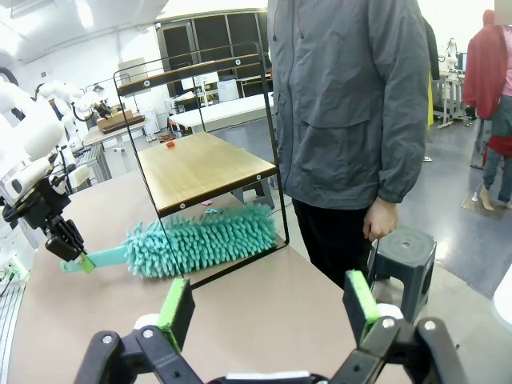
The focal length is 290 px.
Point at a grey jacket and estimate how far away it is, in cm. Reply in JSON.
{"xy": [350, 58], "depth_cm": 48.2}
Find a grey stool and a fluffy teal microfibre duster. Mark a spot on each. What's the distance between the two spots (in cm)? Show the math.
Grey stool: at (404, 258), depth: about 102.0 cm
Fluffy teal microfibre duster: at (205, 242), depth: about 51.9 cm
Offset in the image plane: about 69.7 cm
Depth offset = 102.0 - 51.9 = 50.1 cm
Distance = sqrt(offset in the image plane^2 + depth offset^2) = sqrt(69.7^2 + 50.1^2) = 85.8 cm
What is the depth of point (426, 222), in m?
1.63
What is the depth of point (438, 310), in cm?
107.0
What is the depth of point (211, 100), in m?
5.45
